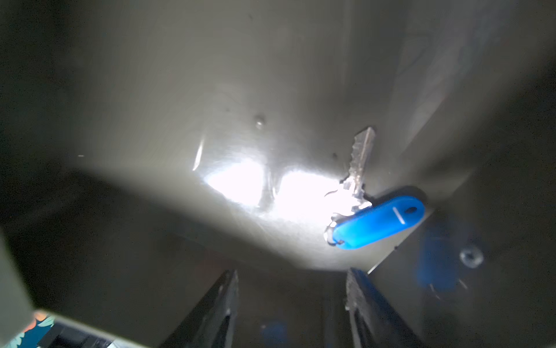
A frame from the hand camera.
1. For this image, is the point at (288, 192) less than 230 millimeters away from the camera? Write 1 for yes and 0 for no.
1
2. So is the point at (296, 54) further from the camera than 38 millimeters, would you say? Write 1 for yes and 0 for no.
1
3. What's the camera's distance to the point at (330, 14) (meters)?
0.069 meters
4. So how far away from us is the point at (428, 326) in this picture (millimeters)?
98 millimeters
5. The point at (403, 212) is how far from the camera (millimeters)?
106 millimeters
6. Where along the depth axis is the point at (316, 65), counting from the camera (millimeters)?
77 millimeters
